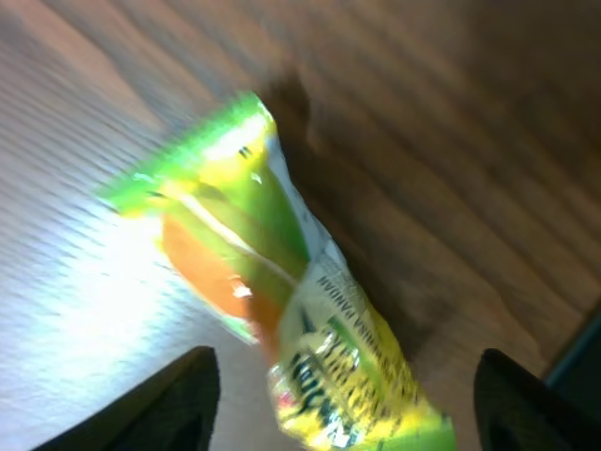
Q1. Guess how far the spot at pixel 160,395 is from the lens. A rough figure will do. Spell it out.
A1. seven centimetres

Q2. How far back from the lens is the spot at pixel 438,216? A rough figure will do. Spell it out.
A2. fourteen centimetres

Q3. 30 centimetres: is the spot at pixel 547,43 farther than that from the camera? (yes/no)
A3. no

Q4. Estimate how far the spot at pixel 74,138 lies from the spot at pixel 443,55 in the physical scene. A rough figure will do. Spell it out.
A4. twelve centimetres

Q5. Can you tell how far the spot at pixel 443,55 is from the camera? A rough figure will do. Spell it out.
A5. twelve centimetres

